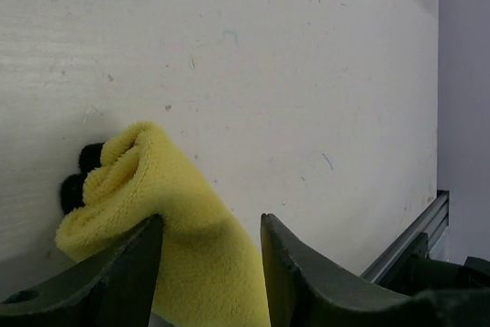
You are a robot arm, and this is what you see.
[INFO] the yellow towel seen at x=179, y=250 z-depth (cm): 15.0
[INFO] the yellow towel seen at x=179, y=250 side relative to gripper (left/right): left
